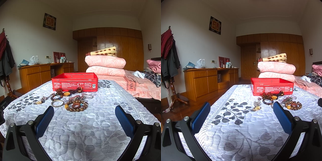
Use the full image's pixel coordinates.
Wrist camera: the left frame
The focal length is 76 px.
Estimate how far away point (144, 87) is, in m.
0.758
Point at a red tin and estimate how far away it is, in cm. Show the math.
Position in the image: (75, 80)
Opposite edges: (52, 83), (98, 82)
Apparent span = sqrt((98 - 52)^2 + (83 - 82)^2) = 46 px
Real span ≈ 24.2 cm
Distance = focal length * real span / apparent span = 76 * 24.2 / 46 = 40.0 cm
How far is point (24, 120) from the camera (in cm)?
15.0
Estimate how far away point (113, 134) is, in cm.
12.8
